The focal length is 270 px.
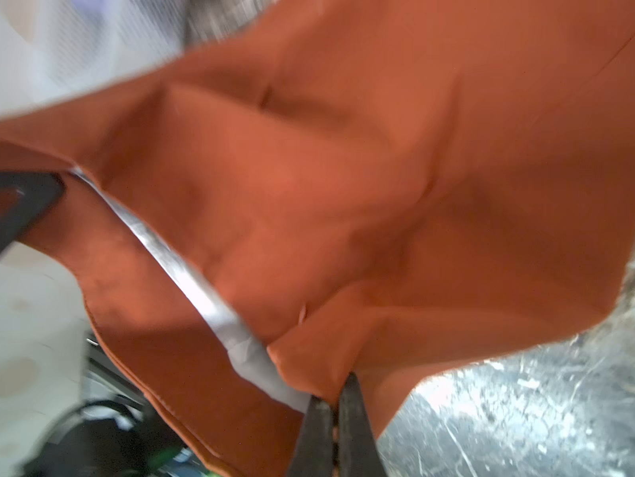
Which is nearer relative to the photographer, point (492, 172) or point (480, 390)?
point (492, 172)

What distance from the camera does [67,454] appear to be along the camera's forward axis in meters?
0.287

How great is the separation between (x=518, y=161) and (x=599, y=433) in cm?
18.7

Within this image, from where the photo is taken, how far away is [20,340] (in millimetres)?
486

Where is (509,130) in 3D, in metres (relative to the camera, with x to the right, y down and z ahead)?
(0.131, -0.068, 0.172)

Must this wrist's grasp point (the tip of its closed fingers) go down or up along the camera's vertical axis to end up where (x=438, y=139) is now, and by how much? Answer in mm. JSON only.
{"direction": "up", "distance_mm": 115}

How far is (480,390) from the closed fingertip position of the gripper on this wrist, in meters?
0.187

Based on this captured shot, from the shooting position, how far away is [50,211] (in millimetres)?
147

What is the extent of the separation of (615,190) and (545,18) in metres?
0.111

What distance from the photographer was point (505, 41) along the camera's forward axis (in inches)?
6.54

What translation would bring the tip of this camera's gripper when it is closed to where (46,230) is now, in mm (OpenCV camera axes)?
(-145, -54, 51)

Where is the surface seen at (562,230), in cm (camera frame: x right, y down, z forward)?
(15.2, -0.5, 15.5)

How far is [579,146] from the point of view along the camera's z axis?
158 millimetres

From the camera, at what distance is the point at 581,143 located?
0.516 feet

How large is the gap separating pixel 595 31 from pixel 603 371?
0.211m

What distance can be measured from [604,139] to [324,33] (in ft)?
0.639

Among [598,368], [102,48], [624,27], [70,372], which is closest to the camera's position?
[624,27]

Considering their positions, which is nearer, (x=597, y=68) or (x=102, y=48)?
(x=597, y=68)

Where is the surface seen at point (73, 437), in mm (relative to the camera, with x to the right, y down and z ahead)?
(-254, 194, 299)

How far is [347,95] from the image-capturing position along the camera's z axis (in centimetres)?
19.3

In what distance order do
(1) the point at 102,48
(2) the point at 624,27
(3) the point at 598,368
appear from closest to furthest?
1. (2) the point at 624,27
2. (3) the point at 598,368
3. (1) the point at 102,48

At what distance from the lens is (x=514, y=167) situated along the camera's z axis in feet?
0.557

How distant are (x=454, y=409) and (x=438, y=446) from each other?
35mm

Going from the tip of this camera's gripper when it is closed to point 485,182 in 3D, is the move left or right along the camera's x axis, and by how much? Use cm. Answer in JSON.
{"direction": "right", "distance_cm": 10.9}

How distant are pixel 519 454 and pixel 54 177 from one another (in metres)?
0.350

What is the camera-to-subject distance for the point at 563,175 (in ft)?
0.522

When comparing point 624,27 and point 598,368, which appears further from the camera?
point 598,368
